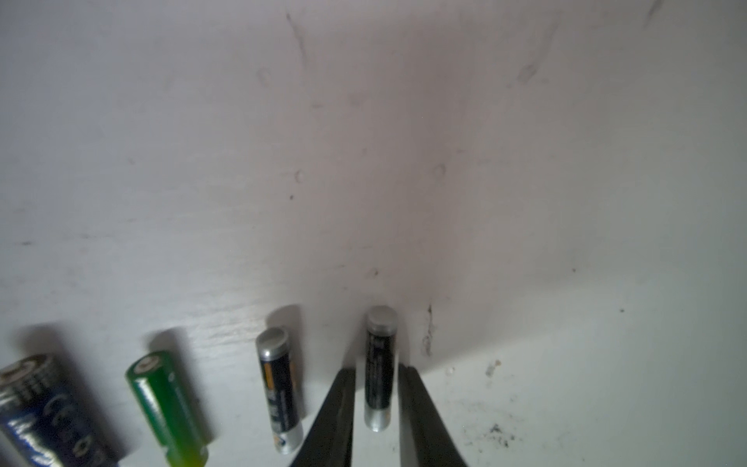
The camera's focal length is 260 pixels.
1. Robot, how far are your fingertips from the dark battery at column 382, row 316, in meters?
approx. 0.029 meters
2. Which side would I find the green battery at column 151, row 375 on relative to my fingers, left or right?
left
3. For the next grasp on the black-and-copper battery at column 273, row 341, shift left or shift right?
left
